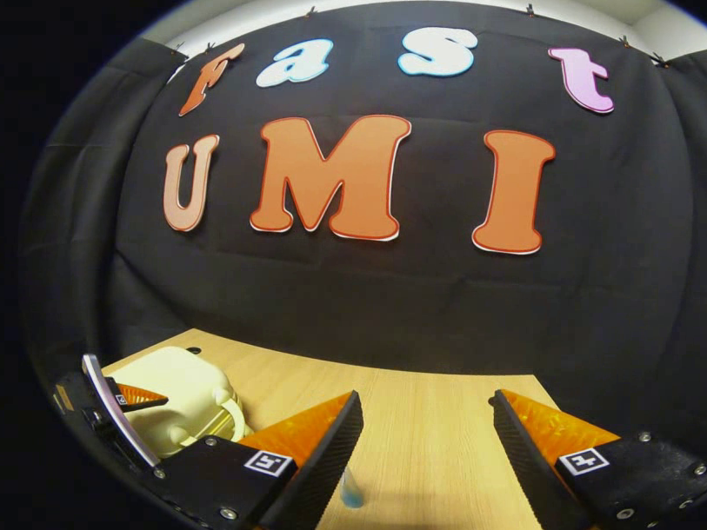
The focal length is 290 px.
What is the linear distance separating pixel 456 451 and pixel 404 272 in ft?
1.352

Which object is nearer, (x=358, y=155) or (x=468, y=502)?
(x=468, y=502)

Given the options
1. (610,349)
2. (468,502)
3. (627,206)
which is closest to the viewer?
(468,502)

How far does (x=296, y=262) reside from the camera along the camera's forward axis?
63.3 centimetres

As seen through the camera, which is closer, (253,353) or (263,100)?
(263,100)

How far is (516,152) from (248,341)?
2.722 feet

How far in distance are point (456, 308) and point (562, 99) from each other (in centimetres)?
59.1

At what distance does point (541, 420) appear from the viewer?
8.4 centimetres

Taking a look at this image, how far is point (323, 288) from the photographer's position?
2.071ft

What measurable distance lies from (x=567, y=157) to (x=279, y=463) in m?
0.664

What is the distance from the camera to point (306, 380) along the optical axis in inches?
24.59

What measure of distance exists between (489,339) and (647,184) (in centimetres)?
58.9

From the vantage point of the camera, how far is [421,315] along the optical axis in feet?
1.944

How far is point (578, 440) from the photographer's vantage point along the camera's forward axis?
0.060m

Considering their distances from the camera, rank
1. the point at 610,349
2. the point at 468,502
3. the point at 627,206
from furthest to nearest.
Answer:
the point at 610,349
the point at 627,206
the point at 468,502

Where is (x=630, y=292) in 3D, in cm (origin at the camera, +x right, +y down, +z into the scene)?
(64.6, 5.5, 43.9)

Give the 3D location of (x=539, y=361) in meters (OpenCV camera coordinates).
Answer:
(0.440, 0.260, 0.548)

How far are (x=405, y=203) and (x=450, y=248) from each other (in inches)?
5.26

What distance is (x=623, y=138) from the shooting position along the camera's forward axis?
0.366 metres

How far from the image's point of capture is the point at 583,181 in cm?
43.0

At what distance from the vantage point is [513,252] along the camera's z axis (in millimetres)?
509

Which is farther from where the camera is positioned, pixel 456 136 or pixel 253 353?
pixel 253 353

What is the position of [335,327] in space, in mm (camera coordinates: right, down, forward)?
(-45, 160, 651)
